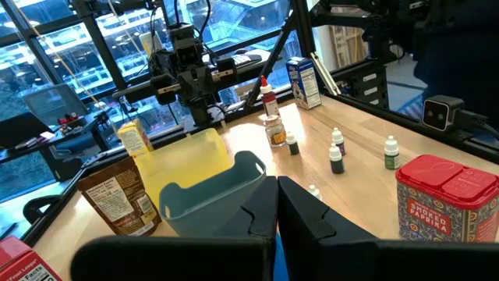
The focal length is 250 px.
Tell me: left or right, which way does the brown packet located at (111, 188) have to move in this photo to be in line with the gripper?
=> right
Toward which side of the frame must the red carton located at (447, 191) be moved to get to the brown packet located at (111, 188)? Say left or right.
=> left
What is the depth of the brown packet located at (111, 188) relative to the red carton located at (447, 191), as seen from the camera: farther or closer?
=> farther
